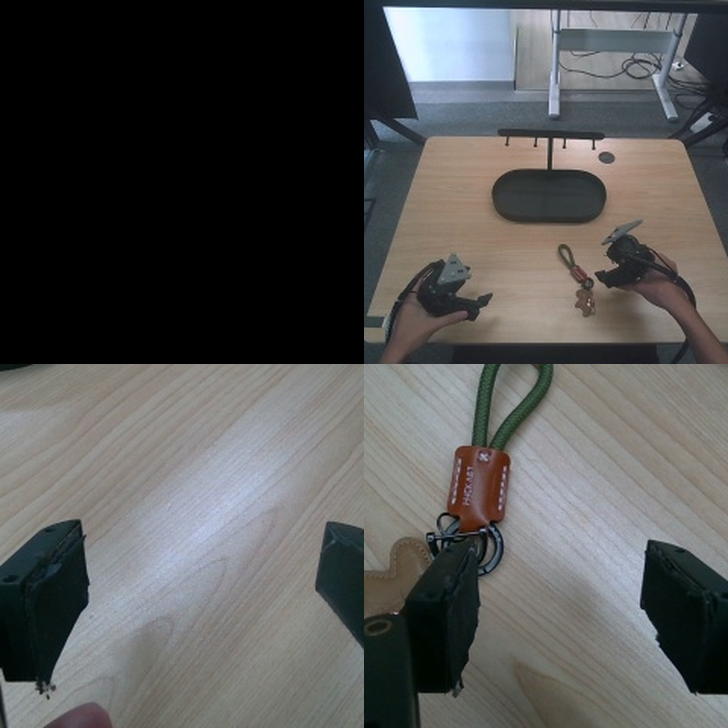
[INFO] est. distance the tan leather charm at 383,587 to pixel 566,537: 87 mm
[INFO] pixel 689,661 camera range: 76 mm
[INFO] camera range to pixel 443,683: 71 mm
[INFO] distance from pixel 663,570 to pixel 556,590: 72 mm
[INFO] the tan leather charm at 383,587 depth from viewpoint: 145 mm
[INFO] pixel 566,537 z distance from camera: 156 mm
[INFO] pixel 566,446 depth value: 164 mm
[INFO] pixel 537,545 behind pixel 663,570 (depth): 68 mm
